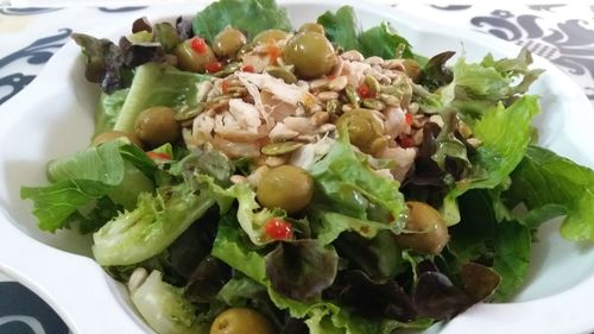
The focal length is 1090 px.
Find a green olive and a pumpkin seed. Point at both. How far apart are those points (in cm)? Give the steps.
Green olive: pixel (285, 188), depth: about 35.5 cm
Pumpkin seed: pixel (280, 147), depth: about 37.9 cm
Gap in the image plane: about 1.4 cm
Depth gap = 37.9 - 35.5 = 2.4 cm
Straight-line distance = sqrt(gap in the image plane^2 + depth gap^2) = sqrt(1.4^2 + 2.4^2) = 2.8 cm
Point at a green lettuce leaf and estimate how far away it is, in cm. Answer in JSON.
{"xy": [156, 221], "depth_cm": 36.3}
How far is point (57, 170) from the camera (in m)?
0.397
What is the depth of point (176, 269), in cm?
36.9
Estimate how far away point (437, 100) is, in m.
0.430
